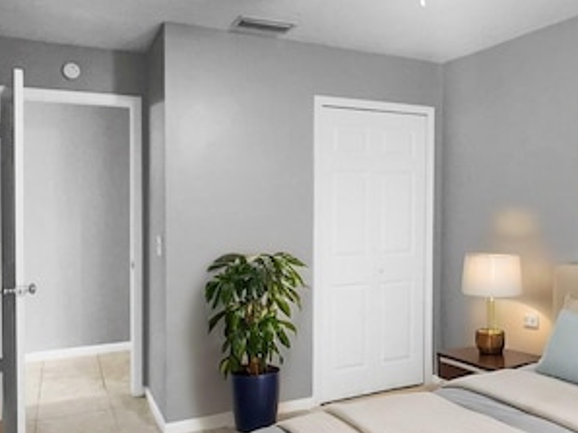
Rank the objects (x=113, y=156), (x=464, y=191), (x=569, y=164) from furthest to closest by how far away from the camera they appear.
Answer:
(x=113, y=156)
(x=464, y=191)
(x=569, y=164)

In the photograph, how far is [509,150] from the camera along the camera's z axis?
4.19m

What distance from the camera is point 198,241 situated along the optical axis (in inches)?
157

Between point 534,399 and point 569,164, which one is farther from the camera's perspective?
point 569,164

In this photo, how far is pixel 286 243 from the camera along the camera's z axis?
4273mm

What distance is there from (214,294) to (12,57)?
214 cm

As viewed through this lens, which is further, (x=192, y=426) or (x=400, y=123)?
(x=400, y=123)

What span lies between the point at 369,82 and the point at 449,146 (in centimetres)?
84

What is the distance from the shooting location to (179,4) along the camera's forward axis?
11.7 feet

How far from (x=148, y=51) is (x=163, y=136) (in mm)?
991

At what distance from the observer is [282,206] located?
4.27m

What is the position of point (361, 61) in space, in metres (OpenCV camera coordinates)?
(0.57, -1.18, 4.58)

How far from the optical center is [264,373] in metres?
3.80

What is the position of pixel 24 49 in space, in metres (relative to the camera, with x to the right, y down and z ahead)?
(-1.81, -1.14, 4.29)

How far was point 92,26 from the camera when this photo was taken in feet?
13.1

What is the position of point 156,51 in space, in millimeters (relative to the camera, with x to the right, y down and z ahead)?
(-898, -1124, 4219)

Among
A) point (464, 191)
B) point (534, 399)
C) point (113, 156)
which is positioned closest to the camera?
point (534, 399)

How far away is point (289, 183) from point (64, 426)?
2.29m

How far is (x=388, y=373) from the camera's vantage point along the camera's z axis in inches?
184

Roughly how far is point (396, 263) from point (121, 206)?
123 inches

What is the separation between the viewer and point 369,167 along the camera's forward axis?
15.2 ft

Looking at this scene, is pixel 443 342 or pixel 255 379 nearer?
pixel 255 379

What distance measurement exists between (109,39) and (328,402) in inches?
120
